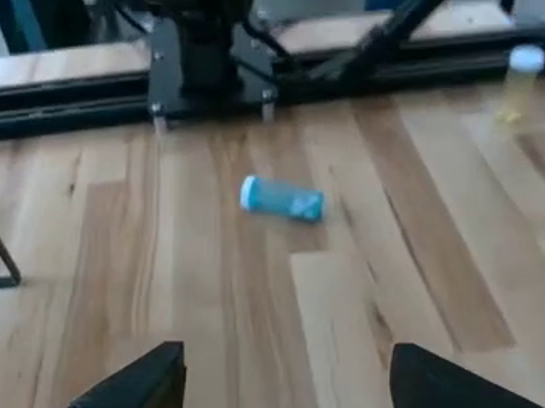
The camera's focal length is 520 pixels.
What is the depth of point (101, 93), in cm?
53.7
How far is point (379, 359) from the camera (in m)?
0.33
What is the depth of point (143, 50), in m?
0.60
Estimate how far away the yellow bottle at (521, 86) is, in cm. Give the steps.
True size ~ 6.4 cm
Endpoints: (515, 120), (530, 45)
Apparent size = sqrt((530 - 515)**2 + (120 - 45)**2) = 76 px
Depth = focal length * true size / apparent size = 520 * 6.4 / 76 = 43.8 cm
